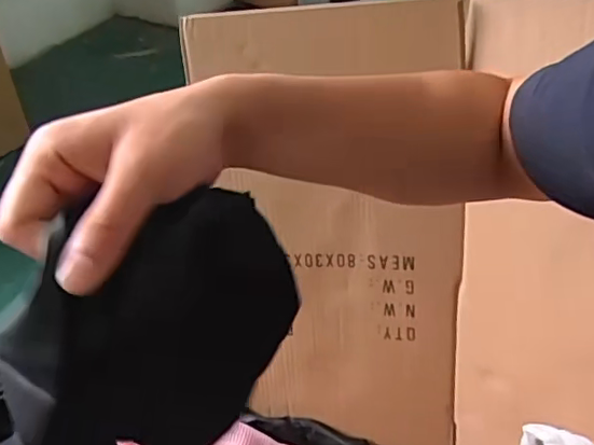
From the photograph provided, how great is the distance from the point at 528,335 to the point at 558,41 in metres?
0.320

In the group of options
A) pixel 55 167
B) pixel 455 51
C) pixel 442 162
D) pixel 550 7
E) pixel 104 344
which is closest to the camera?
pixel 55 167

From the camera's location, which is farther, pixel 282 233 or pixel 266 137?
pixel 282 233

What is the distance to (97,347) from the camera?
0.307 metres

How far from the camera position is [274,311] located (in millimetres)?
421

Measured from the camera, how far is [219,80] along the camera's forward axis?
323 millimetres

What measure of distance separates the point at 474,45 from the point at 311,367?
0.457 m

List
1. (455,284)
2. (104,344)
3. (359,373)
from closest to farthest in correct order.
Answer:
1. (104,344)
2. (455,284)
3. (359,373)

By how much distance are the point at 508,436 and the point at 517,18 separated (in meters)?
0.492

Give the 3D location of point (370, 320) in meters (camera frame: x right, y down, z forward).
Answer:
(0.090, 0.120, 0.782)

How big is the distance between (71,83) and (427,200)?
5.550ft

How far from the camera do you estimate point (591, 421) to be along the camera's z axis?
68.9 centimetres

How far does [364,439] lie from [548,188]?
562mm

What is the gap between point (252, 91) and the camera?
0.334 meters

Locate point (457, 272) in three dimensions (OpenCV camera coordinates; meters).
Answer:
(0.181, 0.055, 0.719)

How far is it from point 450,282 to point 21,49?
184.6cm

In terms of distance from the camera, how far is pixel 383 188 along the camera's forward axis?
42.6 centimetres

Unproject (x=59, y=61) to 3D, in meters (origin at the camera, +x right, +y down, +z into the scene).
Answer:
(-0.806, -0.545, 1.975)

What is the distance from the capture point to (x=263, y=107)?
0.342 meters

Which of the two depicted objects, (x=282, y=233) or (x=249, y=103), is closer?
(x=249, y=103)

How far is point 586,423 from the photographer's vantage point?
0.692 m

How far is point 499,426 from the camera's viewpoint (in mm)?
774

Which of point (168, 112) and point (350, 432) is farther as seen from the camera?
point (350, 432)
